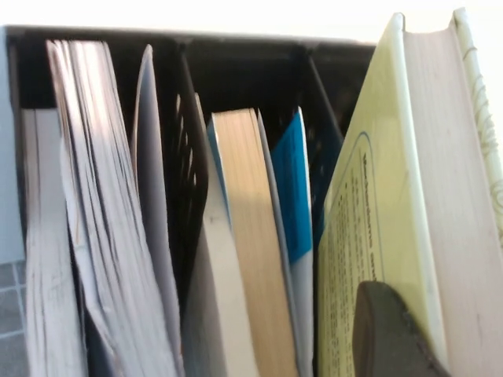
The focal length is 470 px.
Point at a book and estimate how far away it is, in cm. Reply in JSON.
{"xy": [234, 127], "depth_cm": 26.9}
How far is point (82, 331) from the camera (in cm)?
19.0
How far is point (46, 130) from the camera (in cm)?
23.6
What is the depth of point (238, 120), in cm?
27.2
